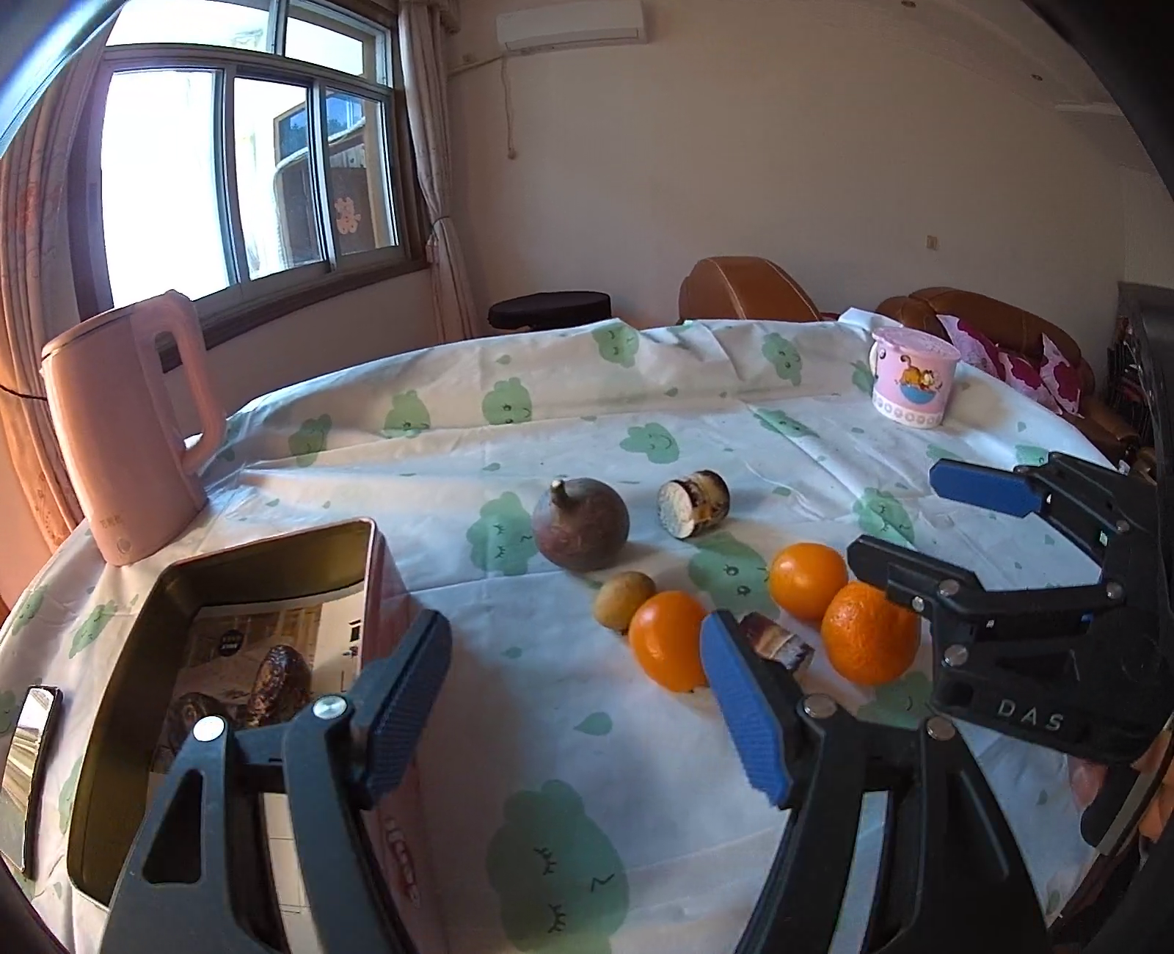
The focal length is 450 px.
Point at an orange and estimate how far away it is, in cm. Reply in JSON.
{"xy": [870, 634], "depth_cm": 13.9}
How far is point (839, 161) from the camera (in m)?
1.617
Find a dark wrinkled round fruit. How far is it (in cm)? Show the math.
Location: (580, 518)
Endpoints: (534, 528), (629, 521)
Span in the image = sqrt((629 - 534)**2 + (528 - 521)**2) = 95 px
Real span ~ 4.7 cm
Depth = focal length * real span / span in the image = 450 * 4.7 / 95 = 22.3 cm
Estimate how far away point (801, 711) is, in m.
0.065
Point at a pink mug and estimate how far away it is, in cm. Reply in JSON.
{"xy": [910, 362], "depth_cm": 32.4}
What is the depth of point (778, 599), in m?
0.187
